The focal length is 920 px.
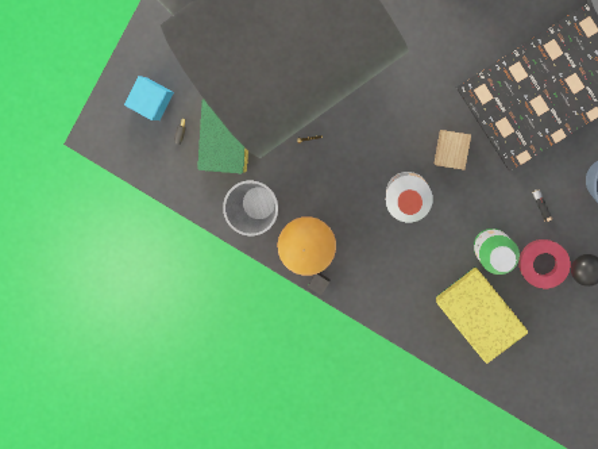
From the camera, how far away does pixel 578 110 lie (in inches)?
47.87

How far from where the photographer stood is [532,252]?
1.241m

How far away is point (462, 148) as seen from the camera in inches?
47.21

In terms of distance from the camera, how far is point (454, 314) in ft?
4.082

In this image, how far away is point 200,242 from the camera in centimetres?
202.5

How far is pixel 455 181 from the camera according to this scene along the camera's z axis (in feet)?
4.133

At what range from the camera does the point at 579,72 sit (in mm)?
1211

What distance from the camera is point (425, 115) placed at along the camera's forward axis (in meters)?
1.254

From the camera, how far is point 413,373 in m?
2.010
